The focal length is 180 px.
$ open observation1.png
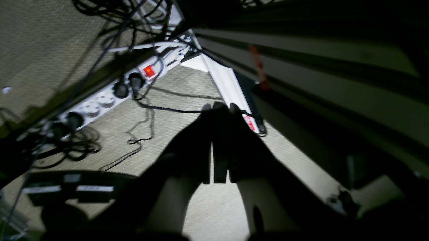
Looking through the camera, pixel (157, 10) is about 38.2 centimetres away.
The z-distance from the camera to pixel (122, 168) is 59.5 centimetres.
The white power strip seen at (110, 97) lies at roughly 42.1 centimetres from the camera.
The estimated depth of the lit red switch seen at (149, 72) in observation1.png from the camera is 41.1 centimetres.
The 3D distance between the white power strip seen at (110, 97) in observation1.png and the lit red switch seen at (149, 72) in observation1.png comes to 10.9 centimetres.
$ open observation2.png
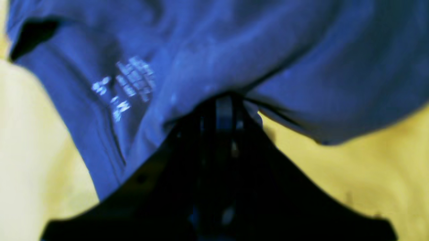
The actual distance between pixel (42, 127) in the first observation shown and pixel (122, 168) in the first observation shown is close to 24.4 centimetres.
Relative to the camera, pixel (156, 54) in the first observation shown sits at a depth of 40.6 centimetres.
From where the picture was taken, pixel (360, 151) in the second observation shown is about 10.2 centimetres away.
